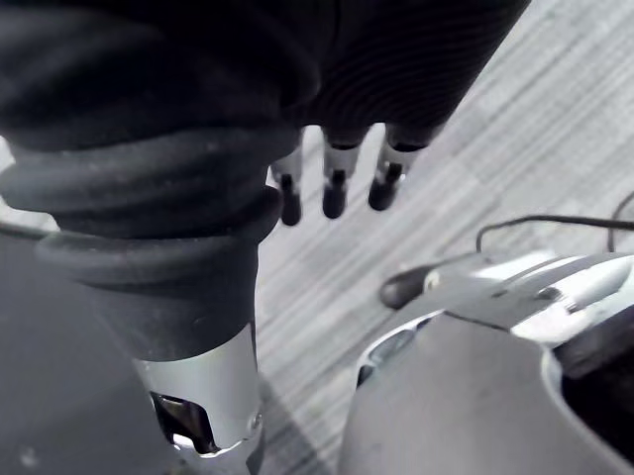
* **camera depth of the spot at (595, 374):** 11.3 cm
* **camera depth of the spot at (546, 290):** 16.2 cm
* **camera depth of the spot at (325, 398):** 58.6 cm
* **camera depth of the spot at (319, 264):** 60.4 cm
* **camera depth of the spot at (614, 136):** 48.8 cm
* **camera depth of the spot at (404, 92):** 8.2 cm
